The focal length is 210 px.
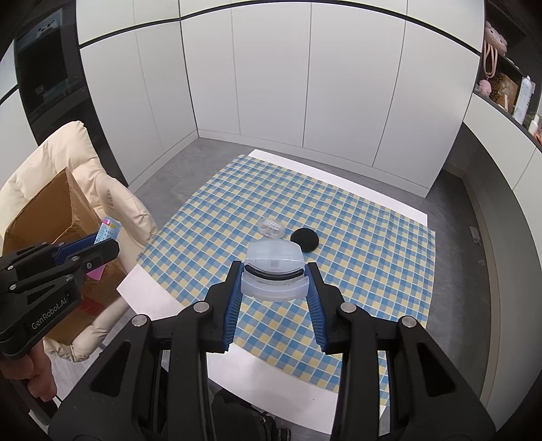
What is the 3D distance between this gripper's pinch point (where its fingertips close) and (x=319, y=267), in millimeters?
267

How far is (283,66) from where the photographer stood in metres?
0.964

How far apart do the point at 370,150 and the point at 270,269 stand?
1.244m

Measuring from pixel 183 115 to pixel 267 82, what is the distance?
70.9 cm

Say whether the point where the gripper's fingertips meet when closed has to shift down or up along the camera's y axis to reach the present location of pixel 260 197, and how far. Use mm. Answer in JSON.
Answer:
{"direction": "up", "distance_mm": 75}

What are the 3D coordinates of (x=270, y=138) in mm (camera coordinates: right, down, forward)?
(-9, -519, 1375)

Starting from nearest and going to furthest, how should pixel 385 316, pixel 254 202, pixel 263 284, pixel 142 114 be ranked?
pixel 263 284 < pixel 385 316 < pixel 254 202 < pixel 142 114

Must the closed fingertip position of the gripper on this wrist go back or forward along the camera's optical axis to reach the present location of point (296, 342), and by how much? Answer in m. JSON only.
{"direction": "forward", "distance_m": 0.156}

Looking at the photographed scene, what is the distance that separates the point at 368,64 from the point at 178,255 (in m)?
1.136

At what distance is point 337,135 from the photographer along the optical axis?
1155 millimetres

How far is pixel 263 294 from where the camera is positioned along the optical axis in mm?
106

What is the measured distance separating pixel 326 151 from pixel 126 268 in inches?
48.60

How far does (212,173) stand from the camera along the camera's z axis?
4.235ft

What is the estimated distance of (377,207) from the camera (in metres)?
0.469

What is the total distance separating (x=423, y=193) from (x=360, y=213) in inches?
41.66

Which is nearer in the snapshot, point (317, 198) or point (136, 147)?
point (317, 198)

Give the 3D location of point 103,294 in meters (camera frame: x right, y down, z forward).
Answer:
(-0.371, 0.177, 0.322)

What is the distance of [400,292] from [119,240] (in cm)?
68.6

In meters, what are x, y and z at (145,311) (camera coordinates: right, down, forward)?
(-0.236, 0.182, 0.307)

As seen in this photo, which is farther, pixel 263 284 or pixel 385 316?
pixel 385 316

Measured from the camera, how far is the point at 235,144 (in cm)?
151.4

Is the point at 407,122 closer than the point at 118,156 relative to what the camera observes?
Yes

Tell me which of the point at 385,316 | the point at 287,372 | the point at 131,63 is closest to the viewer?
the point at 287,372

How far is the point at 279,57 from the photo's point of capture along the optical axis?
922 millimetres

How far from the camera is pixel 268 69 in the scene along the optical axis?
1.008 metres

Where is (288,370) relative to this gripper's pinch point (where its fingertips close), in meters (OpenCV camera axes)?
(0.025, 0.204, 0.124)

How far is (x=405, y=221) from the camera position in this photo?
1.445 feet
